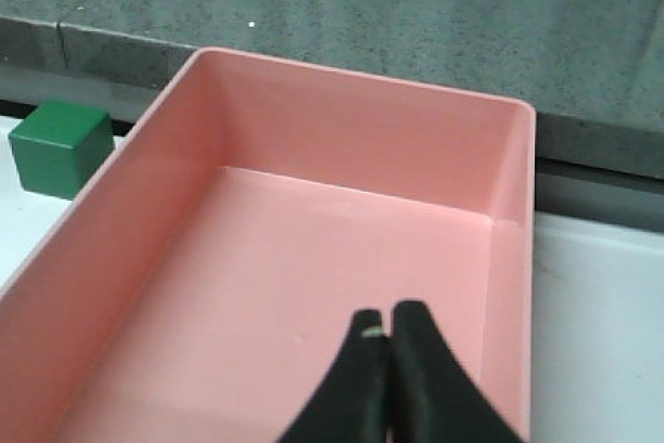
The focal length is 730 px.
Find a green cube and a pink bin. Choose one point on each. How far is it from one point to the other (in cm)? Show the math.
Green cube: at (61, 141), depth ≈ 50.2 cm
Pink bin: at (280, 196), depth ≈ 54.3 cm
Difference in the image plane ≈ 14.8 cm
Depth difference = 54.3 − 50.2 = 4.1 cm
Distance = √(difference in the image plane² + depth difference²) = √(14.8² + 4.1²) = 15.4 cm
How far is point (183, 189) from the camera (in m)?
0.503
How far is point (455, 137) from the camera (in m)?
0.518
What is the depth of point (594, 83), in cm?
54.9
